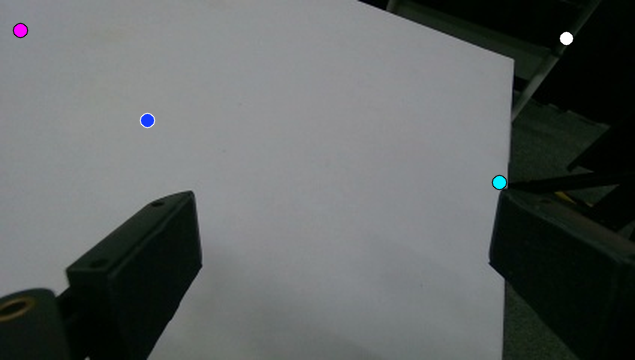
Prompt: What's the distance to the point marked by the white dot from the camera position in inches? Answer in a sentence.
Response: The point marked by the white dot is at a depth of 57.6 inches.

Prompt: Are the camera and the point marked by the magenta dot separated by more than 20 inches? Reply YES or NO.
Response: NO

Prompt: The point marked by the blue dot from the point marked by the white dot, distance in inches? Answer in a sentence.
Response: The distance of the point marked by the blue dot from the point marked by the white dot is about 74.1 inches.

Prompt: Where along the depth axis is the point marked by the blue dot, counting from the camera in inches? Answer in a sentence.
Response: The range from the camera to the point marked by the blue dot is 7.2 inches.

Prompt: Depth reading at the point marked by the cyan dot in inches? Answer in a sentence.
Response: The picture puts the point marked by the cyan dot at a depth of 8.3 inches.

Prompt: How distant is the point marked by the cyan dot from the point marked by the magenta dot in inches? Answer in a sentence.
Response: The actual distance between the point marked by the magenta dot and the point marked by the cyan dot is close to 13.3 inches.

